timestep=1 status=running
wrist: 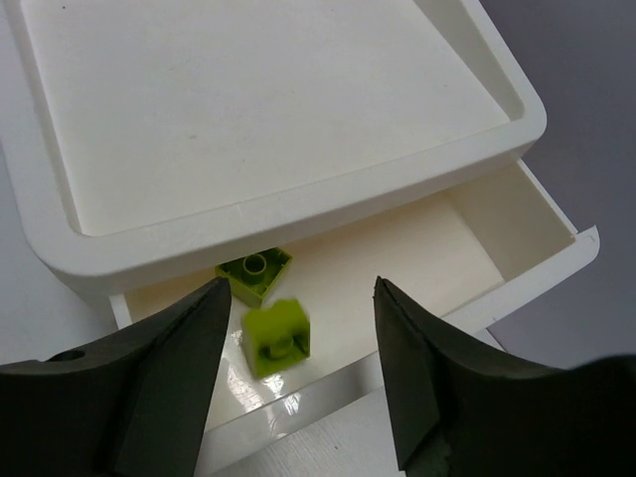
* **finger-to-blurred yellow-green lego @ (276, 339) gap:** 2.7 inches
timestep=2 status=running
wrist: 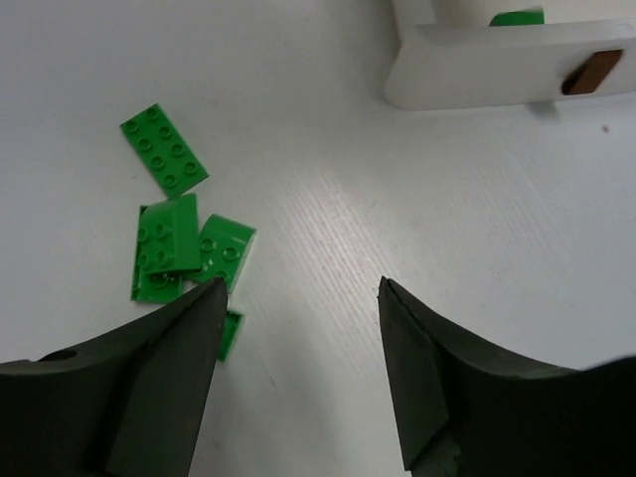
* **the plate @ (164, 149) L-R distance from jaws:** Left: 4.0 inches
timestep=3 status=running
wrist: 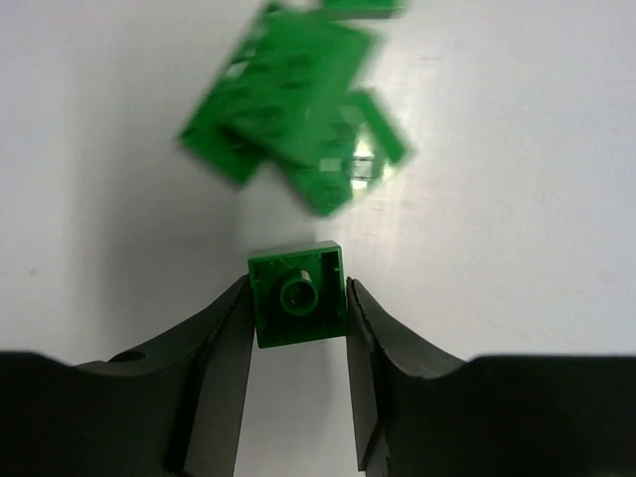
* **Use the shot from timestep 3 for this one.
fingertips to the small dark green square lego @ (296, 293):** 0.5 inches
